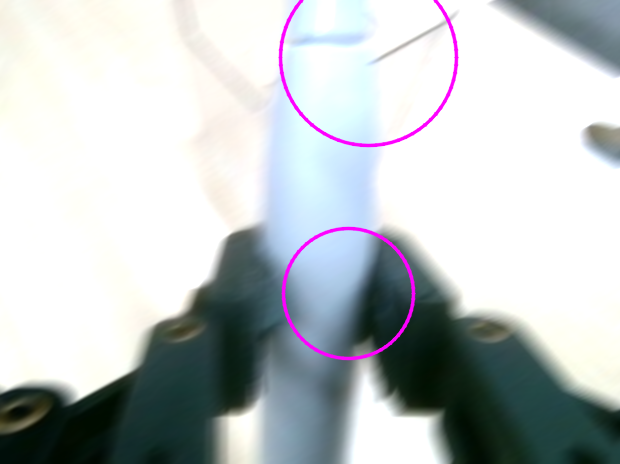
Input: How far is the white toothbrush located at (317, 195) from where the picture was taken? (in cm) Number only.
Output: 8.3
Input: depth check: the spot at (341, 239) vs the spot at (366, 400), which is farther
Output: spot at (366, 400)
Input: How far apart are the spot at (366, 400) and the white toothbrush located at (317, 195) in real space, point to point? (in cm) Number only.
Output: 16.0
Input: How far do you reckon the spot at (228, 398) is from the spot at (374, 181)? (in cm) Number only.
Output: 5.1
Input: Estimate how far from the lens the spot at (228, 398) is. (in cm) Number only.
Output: 7.4
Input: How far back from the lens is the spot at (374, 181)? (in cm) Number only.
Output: 8.9
